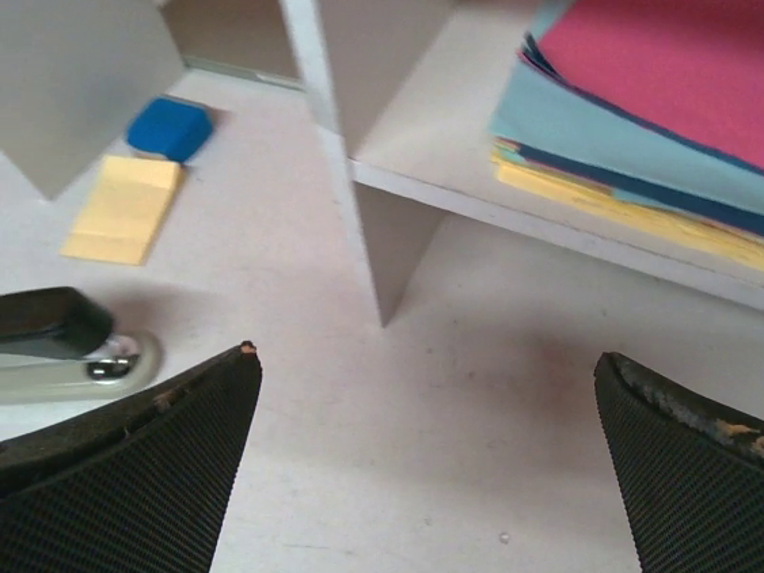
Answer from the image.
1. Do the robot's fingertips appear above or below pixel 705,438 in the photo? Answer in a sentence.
In the photo, the robot's fingertips are above pixel 705,438.
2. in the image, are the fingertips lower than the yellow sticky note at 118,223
Yes.
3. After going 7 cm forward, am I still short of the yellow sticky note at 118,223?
yes
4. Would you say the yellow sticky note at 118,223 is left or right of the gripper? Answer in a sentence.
That's left.
